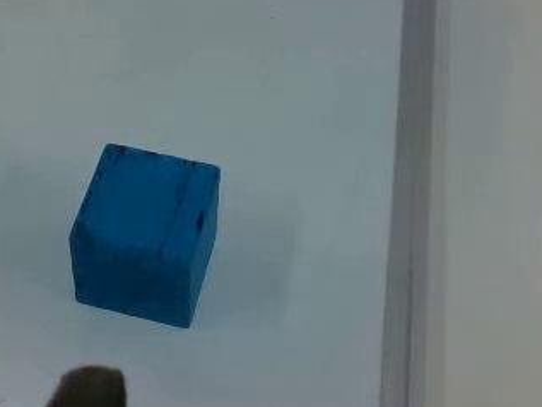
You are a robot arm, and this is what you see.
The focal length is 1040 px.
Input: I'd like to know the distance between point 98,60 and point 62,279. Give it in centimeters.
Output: 13.0 cm
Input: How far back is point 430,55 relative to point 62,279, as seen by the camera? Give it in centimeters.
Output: 9.4 cm
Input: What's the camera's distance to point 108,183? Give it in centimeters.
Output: 40.4 cm
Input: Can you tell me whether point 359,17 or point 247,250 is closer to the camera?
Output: point 247,250
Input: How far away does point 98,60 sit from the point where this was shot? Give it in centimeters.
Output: 51.3 cm
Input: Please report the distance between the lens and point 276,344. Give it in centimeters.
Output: 42.3 cm
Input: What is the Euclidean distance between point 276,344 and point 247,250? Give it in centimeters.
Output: 4.7 cm
